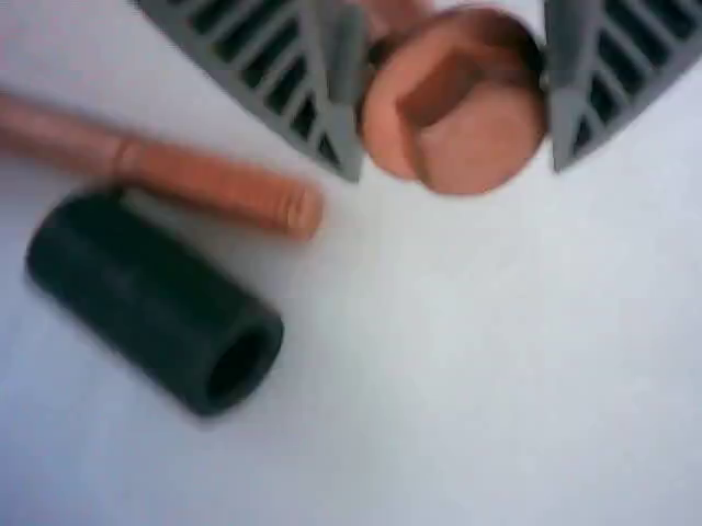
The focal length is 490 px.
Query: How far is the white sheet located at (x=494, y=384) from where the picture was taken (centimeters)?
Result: Looks like 18.4 centimetres.
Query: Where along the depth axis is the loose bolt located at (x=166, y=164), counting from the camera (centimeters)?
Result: It's 15.2 centimetres away.
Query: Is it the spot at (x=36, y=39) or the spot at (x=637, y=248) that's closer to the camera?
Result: It looks like the spot at (x=36, y=39) is nearer.
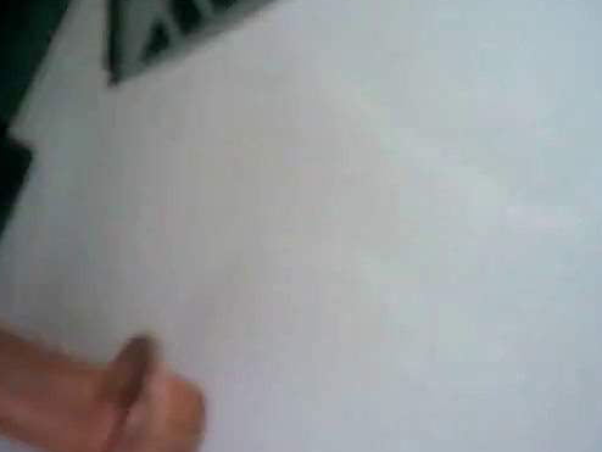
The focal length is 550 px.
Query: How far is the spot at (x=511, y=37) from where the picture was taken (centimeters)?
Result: Looks like 14.4 centimetres.
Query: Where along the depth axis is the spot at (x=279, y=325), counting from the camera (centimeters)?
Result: It's 15.6 centimetres away.
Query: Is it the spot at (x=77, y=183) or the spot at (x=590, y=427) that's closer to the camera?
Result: It looks like the spot at (x=590, y=427) is nearer.
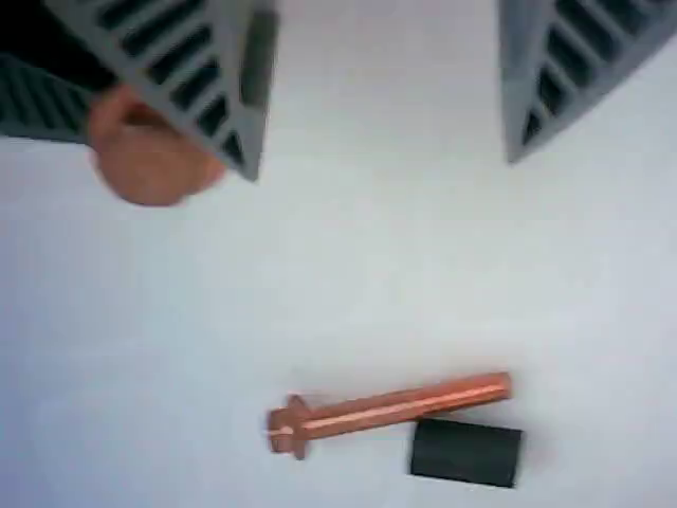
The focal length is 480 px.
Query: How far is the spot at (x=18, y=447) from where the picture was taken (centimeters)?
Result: Looks like 24.0 centimetres.
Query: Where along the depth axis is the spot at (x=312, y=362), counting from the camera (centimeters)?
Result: It's 26.0 centimetres away.
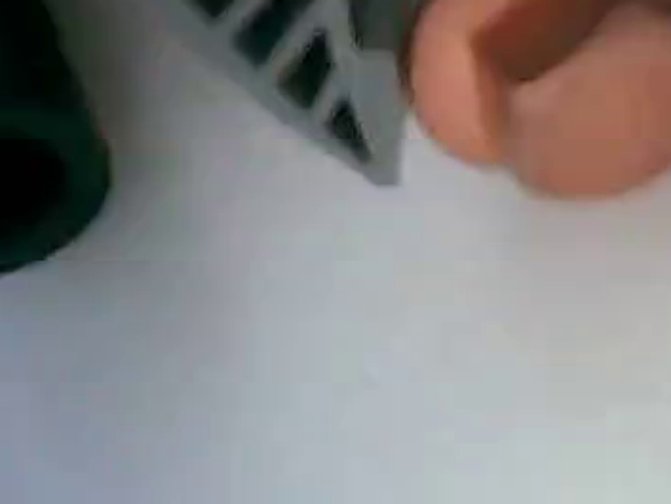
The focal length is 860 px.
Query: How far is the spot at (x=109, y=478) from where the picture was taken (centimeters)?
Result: Looks like 12.5 centimetres.
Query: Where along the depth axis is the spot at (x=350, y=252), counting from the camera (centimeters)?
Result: It's 13.2 centimetres away.
